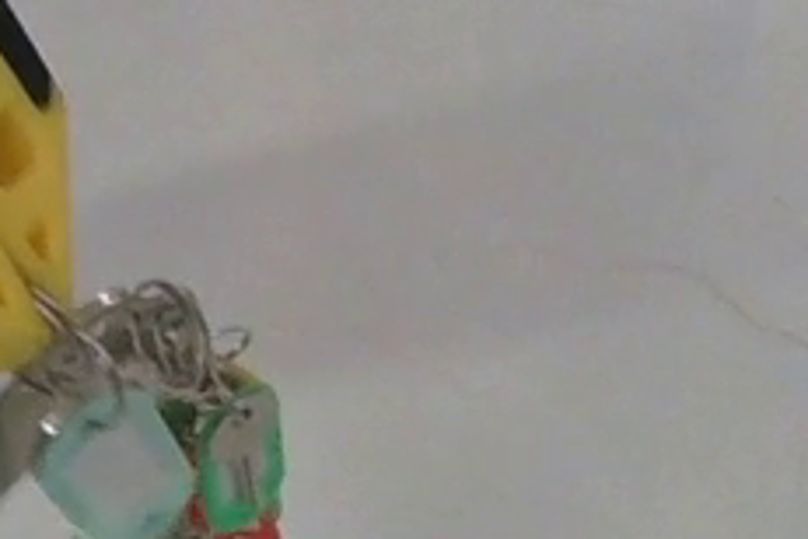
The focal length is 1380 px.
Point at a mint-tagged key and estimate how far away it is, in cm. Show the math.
Location: (117, 470)
Edges: (63, 517), (170, 438)
Apparent size = √((170 - 63)² + (517 - 438)²) = 133 px
Physical size ≈ 2.1 cm
Distance = focal length × physical size / apparent size = 1380 × 2.1 / 133 = 21.8 cm
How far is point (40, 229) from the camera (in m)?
0.211
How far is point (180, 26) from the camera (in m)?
0.651
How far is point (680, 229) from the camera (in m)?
0.533
